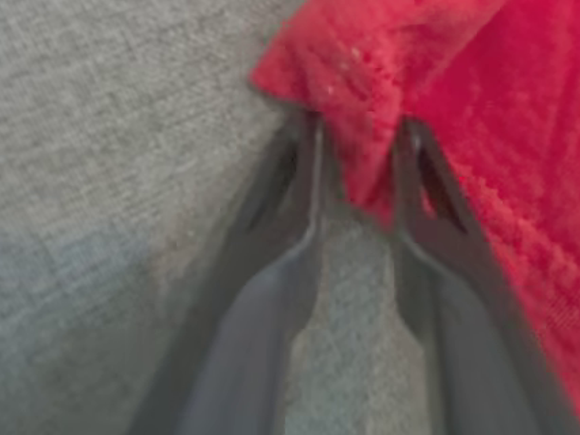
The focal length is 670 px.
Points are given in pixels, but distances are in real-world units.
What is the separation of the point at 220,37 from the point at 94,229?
0.103 feet

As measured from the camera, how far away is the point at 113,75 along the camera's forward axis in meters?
0.088

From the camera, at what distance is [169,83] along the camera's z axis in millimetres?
91

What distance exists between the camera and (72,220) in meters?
0.089

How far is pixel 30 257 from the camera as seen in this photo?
8.7cm

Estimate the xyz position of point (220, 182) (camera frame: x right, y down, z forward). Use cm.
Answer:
(-1.0, -0.5, 9.6)

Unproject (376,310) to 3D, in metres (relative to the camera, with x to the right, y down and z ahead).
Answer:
(0.014, 0.015, 0.111)

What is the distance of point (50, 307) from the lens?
0.293ft

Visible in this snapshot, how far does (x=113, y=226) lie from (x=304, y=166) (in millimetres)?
27

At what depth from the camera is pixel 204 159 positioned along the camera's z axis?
0.310ft

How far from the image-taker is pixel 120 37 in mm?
88

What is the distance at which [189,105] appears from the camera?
0.093m

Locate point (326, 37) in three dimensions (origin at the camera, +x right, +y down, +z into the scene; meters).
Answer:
(0.005, -0.024, 0.087)

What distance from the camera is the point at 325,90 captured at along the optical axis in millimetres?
91
